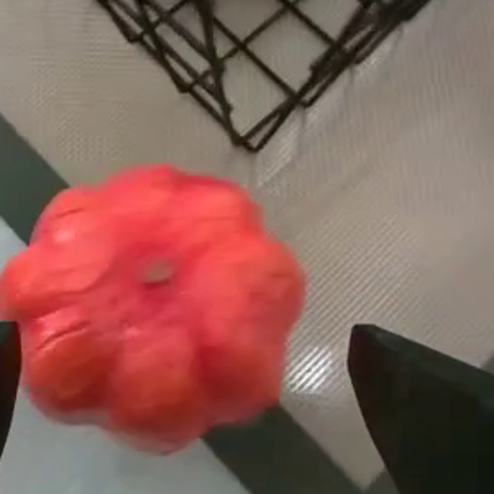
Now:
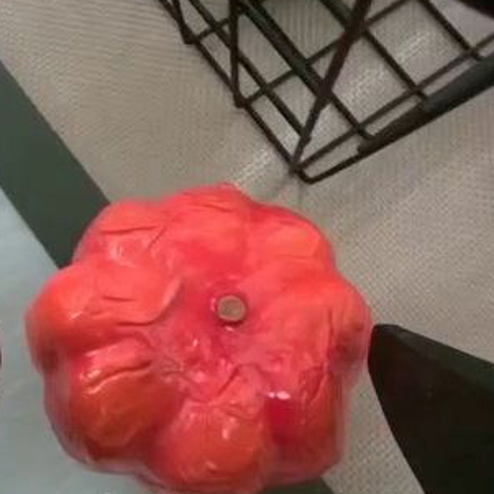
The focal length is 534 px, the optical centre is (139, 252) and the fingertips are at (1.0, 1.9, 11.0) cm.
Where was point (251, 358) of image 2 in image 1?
[178, 311]
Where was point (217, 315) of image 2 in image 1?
[147, 278]
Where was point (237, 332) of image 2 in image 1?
[165, 290]
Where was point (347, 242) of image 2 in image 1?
[293, 201]
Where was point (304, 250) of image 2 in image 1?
[226, 212]
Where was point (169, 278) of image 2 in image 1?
[104, 250]
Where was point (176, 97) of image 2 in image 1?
[127, 91]
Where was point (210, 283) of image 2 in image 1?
[140, 250]
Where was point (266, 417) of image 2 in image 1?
[195, 361]
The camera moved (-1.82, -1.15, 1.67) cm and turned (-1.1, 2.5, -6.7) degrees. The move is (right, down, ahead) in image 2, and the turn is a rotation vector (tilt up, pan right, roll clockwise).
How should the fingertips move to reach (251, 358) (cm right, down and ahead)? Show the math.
Match in image 1: (178, 311)
Lens distortion: small
With the camera's turn undone = (178, 311) rotated by (1.1, -2.5, 6.7) degrees = (148, 303)
Disparity in x = 148 - 251 = -103 px
Pixels from centre = 148 - 139 = 9 px
Depth = (focal length * move right - pixels from centre * move ahead) / disparity = (534 * (-1.82) - 9 * 1.67) / (-103) = (-971.88 - 15.03) / (-103) = -986.91 / (-103) = 9.6 cm
Right of the camera = (x - centre x) * depth / focal length = (251 - 139) * 9.6 / 534 = 2.0 cm
Down from the camera = (y - centre y) * depth / focal length = (358 - 252) * 9.6 / 534 = 1.9 cm
Offset = (right, down, depth) - fingertips = (2.0, 1.9, 9.6) - (1.0, 1.9, 11.0) = (1.0, 0.0, -1.4) cm
Would the fingertips close on that exact spot? yes
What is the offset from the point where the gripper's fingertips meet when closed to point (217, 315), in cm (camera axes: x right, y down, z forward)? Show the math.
Match in image 1: (147, 278)
Lens distortion: small
With the camera's turn undone = (147, 278) rotated by (1.1, -2.5, 6.7) degrees = (121, 267)
Disparity in x = 121 - 217 = -96 px
Pixels from centre = 121 - 139 = -18 px
Depth = (focal length * move right - pixels from centre * move ahead) / disparity = (534 * (-1.82) - (-18) * 1.67) / (-96) = (-971.88 - (-30.06)) / (-96) = -941.82 / (-96) = 9.8 cm
Right of the camera = (x - centre x) * depth / focal length = (217 - 139) * 9.8 / 534 = 1.4 cm
Down from the camera = (y - centre y) * depth / focal length = (315 - 252) * 9.8 / 534 = 1.2 cm
Offset = (right, down, depth) - fingertips = (1.4, 1.2, 9.8) - (1.0, 1.9, 11.0) = (0.4, -0.7, -1.2) cm
Would the fingertips close on that exact spot? maybe
